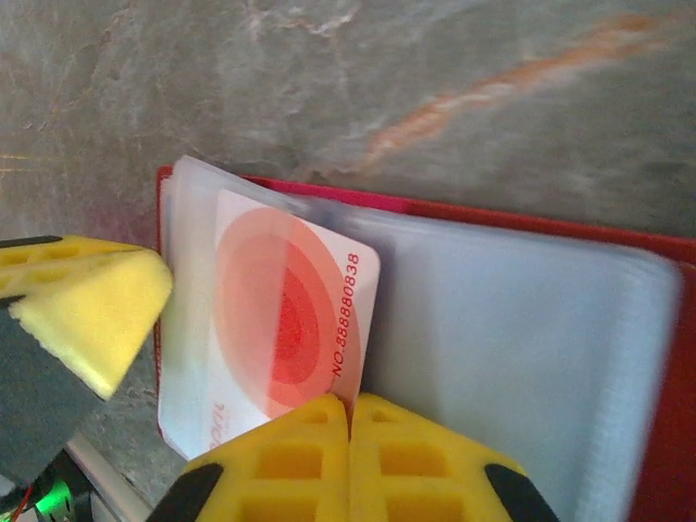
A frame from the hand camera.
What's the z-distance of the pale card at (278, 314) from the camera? It's 10.1 centimeters away.
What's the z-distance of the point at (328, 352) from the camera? It's 9.2 centimeters away.
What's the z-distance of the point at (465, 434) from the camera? It's 8.1 centimeters away.
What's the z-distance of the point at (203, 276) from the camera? It's 12.1 centimeters away.
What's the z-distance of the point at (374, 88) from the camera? It's 9.0 centimeters away.
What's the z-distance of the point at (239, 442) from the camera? It's 7.0 centimeters away.
